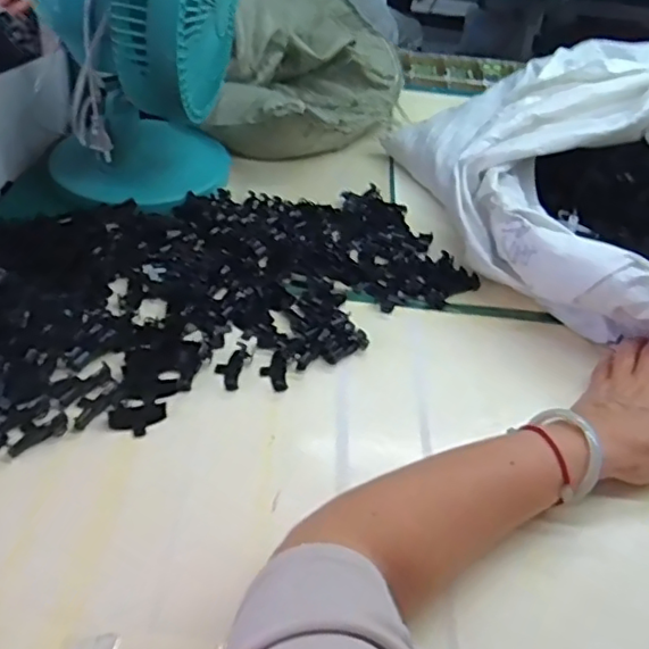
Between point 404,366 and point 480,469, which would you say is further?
point 404,366

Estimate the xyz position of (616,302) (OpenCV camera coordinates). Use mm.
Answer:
(245, -21, 555)

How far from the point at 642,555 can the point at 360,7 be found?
206.3 cm

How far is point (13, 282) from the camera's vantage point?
59.1 centimetres

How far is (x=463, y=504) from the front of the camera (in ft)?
1.368

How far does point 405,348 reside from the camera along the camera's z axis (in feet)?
1.967

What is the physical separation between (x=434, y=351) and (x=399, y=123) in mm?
448

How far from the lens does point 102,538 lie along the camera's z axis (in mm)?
444

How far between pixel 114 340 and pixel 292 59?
1.765ft

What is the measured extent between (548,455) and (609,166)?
0.412m

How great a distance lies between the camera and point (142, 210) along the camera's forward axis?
2.242ft

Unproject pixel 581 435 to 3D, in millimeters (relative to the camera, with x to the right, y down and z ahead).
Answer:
(180, 73, 482)

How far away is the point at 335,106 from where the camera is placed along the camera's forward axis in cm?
88.7

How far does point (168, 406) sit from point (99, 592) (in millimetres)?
134

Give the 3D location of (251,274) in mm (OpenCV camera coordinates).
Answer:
(-69, -52, 635)

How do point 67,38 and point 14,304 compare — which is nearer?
point 14,304

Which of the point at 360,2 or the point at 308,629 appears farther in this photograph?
the point at 360,2

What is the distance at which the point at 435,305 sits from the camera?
63.7 centimetres

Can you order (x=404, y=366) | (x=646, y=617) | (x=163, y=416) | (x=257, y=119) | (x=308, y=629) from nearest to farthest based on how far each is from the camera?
(x=308, y=629) < (x=646, y=617) < (x=163, y=416) < (x=404, y=366) < (x=257, y=119)

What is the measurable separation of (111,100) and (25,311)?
265 mm

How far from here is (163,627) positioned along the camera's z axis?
1.347ft

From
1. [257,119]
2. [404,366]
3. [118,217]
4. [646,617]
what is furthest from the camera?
[257,119]

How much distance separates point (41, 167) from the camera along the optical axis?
71.0 cm
